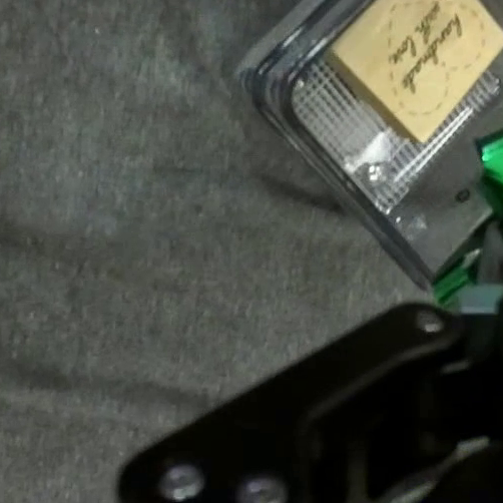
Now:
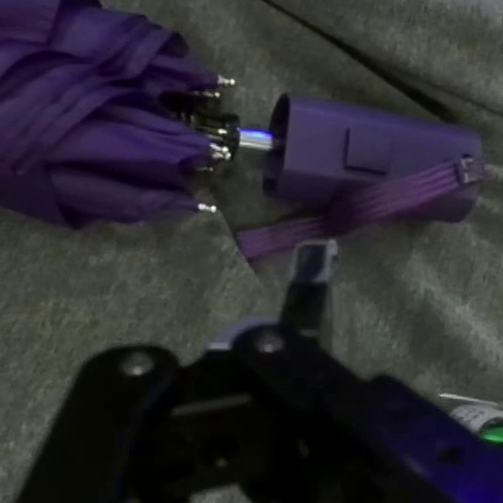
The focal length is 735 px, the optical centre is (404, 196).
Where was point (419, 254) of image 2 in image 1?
out of view
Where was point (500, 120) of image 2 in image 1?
out of view
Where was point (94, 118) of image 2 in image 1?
out of view
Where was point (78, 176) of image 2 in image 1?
out of view
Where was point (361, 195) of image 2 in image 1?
out of view
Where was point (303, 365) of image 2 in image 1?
on the gripper
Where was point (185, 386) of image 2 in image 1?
on the gripper
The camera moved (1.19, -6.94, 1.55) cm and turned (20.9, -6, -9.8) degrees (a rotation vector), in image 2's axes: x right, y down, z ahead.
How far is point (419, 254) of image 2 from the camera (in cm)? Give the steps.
Match in image 1: out of view, so can't triangulate
Estimated depth ~ 28.9 cm
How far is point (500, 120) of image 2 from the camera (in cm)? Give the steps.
Match in image 1: out of view, so can't triangulate
Estimated depth ~ 28.8 cm
